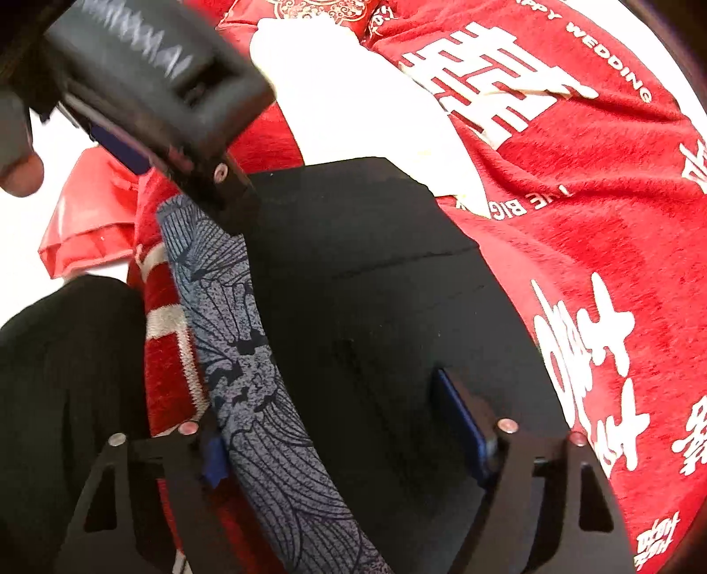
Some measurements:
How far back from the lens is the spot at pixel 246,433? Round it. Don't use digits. eight centimetres
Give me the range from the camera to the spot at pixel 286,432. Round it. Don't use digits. nine centimetres
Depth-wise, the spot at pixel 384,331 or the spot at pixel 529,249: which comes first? the spot at pixel 384,331
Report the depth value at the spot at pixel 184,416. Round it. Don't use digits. ten centimetres
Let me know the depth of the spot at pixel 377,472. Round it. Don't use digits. nine centimetres
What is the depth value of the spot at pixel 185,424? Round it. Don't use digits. eight centimetres
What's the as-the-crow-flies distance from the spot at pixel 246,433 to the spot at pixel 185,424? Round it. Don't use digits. two centimetres
